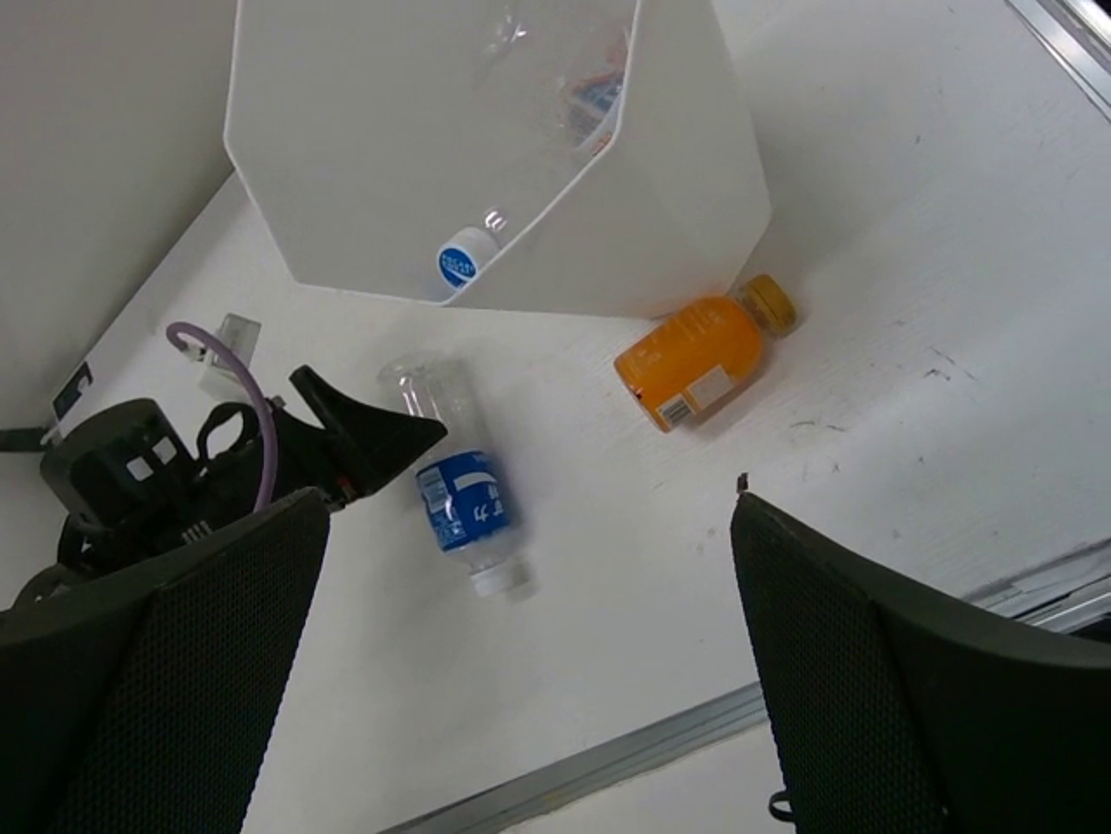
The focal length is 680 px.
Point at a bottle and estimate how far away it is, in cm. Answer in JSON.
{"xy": [460, 487], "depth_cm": 54.8}
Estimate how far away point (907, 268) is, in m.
0.43
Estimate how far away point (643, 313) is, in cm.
43.7
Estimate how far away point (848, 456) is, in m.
0.45
